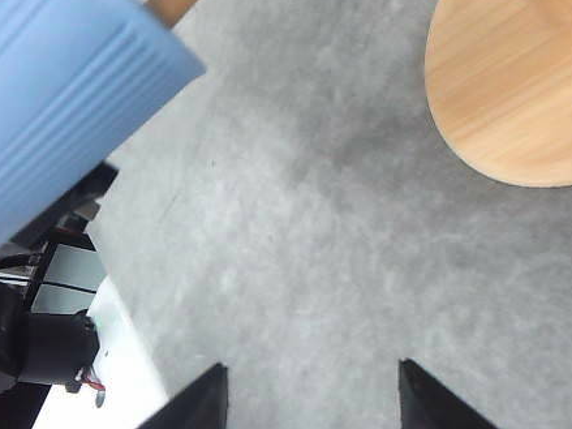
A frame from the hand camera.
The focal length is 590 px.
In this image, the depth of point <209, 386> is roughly 111 mm.
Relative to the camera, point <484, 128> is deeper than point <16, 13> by 119 mm.
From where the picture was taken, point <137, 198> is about 569 mm away.
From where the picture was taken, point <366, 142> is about 336 mm away.
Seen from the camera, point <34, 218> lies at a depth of 199 mm.
